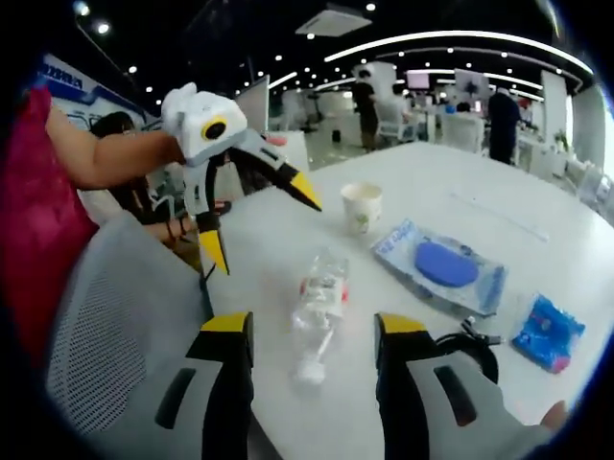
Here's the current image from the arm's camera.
Q1. How far is the white paper cup from where the picture was taken in meters?
A1. 0.357

Q2. Determine the physical width of the white paper cup. (Unit: meters)
A2. 0.060

